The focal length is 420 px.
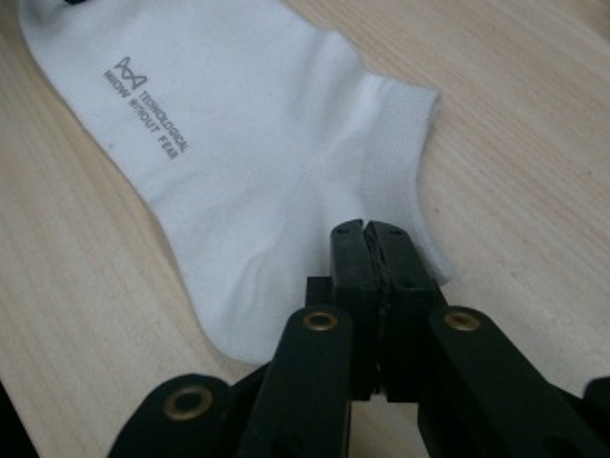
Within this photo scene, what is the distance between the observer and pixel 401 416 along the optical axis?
3.96 inches

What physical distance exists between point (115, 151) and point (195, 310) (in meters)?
0.060

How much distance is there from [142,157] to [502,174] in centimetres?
11.2

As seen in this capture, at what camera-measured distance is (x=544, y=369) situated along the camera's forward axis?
0.333ft

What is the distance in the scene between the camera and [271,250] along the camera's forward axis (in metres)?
0.098

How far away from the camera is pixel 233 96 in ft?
0.456

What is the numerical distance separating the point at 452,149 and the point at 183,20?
0.350 ft

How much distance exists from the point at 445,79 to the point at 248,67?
0.217 feet

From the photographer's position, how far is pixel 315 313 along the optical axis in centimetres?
7.3

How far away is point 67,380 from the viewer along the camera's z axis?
0.112 metres

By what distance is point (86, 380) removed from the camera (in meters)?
0.112

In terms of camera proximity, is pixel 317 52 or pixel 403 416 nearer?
pixel 403 416

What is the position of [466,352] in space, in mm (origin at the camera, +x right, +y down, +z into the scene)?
(24, 18, 61)

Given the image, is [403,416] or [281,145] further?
[281,145]

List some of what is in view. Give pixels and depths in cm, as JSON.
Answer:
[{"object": "sock", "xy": [241, 144], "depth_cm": 13.2}]

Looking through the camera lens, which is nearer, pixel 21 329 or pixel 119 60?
pixel 21 329

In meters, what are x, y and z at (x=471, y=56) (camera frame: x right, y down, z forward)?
(0.057, -0.058, 0.137)

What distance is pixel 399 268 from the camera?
0.078 meters
